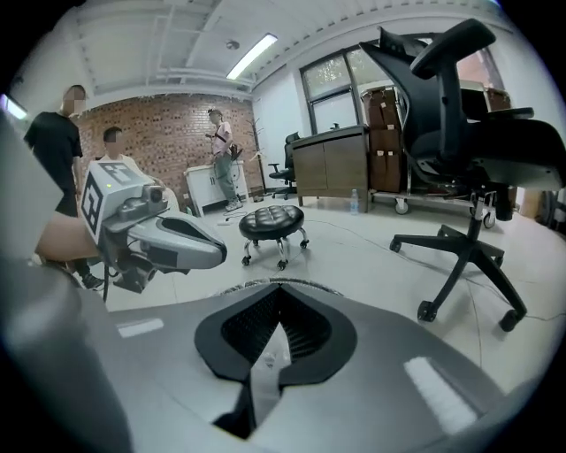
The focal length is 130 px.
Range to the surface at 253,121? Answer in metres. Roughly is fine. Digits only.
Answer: 2.81
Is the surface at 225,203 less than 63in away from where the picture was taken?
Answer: No.
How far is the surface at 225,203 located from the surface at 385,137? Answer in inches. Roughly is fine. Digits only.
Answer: 96
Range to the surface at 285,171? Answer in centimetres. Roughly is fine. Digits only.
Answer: 216
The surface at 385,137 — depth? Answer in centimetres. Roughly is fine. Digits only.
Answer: 77
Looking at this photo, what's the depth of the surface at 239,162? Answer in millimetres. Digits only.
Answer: 2283
